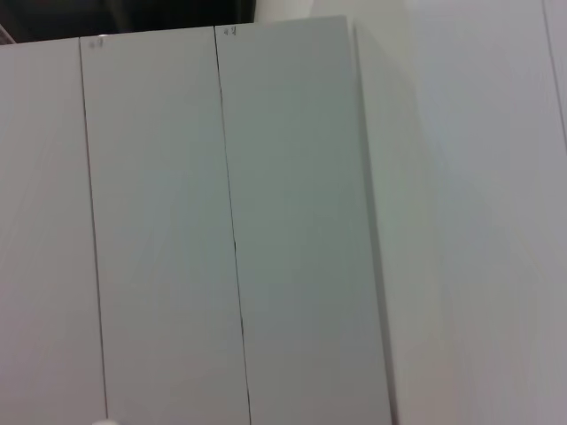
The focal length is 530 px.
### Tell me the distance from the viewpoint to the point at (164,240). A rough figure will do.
Somewhere near 1.6 m.

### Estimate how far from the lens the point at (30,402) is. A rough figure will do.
It's about 1.5 m away.

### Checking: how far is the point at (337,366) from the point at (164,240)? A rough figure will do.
I get 0.6 m.

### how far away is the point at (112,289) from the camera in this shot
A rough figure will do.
It's roughly 1.5 m from the lens.

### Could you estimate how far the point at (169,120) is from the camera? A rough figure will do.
That's 1.6 m.

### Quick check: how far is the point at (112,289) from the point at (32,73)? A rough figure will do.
Straight line: 0.7 m.

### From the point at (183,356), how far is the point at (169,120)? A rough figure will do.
0.7 m

